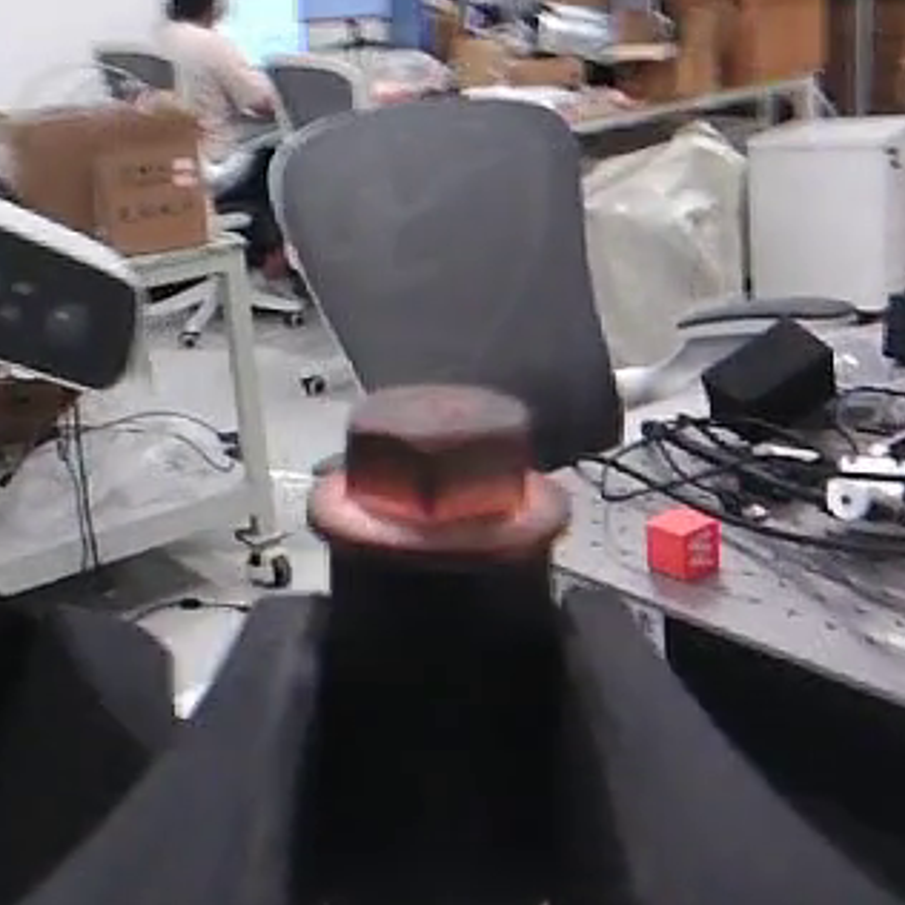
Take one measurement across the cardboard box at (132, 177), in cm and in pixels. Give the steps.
Actual size ≈ 37.4 cm
Opposite edges: (16, 190), (198, 171)
Size in pixels = √((198 − 16)² + (190 − 171)²) = 183 px
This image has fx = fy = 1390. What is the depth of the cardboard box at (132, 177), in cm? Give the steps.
Depth = focal length × actual size ÷ size in pixels = 1390 × 37.4 ÷ 183 = 284.1 cm
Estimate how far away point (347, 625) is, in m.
0.102
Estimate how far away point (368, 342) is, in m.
1.747
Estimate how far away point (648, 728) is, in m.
0.097
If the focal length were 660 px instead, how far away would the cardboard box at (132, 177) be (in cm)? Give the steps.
Depth = focal length × actual size ÷ size in pixels = 660 × 37.4 ÷ 183 = 134.9 cm
